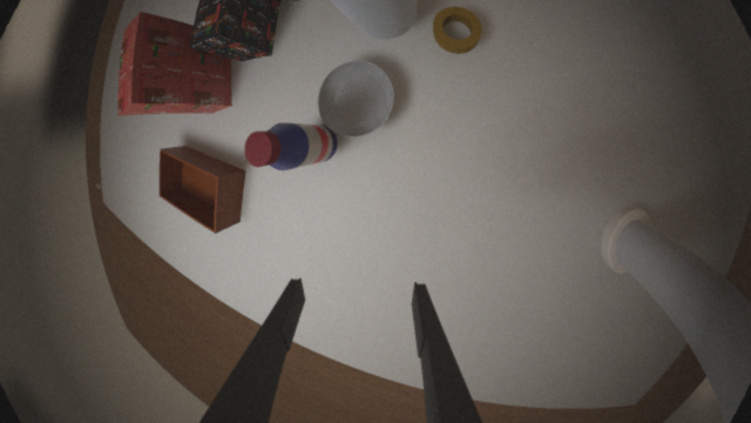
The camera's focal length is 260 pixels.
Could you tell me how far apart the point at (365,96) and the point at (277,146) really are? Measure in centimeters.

12.5

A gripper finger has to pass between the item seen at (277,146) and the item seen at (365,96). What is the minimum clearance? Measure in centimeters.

0.6

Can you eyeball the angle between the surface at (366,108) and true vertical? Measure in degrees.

90

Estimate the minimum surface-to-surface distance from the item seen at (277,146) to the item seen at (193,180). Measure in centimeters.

10.7

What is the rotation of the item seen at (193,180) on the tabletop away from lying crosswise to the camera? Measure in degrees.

18

